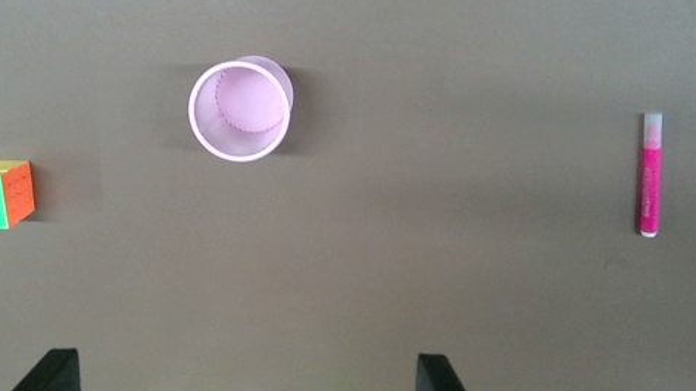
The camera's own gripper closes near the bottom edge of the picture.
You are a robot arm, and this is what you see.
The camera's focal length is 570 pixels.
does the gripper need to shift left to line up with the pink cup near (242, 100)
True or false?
true
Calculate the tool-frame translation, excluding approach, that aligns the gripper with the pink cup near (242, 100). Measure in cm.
left 3.3 cm / up 10.0 cm
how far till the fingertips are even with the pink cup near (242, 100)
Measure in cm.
43.7 cm
